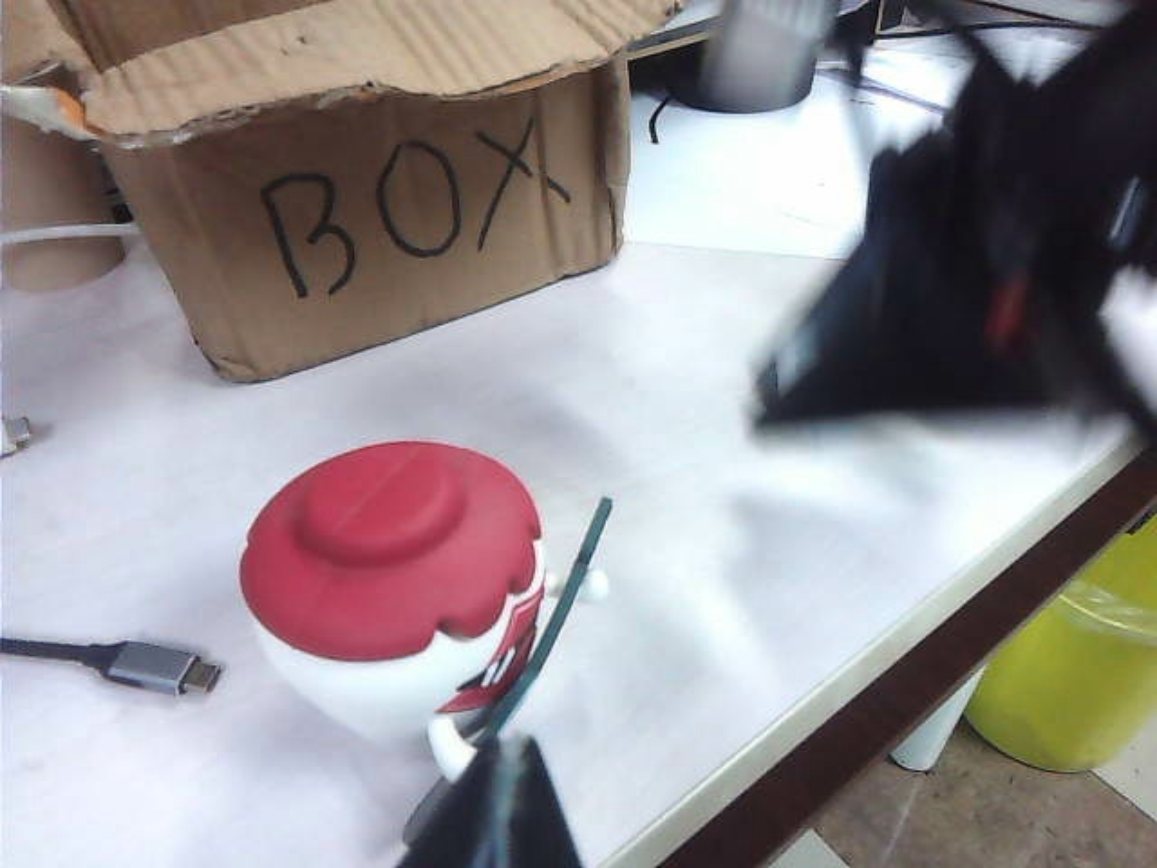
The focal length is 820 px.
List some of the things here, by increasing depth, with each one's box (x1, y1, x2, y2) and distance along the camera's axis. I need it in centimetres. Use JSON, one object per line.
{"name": "red and white figurine", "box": [240, 441, 553, 779], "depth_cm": 16.5}
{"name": "cardboard box", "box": [49, 0, 673, 382], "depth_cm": 29.7}
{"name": "yellow-green trash bin", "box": [965, 514, 1157, 770], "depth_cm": 79.6}

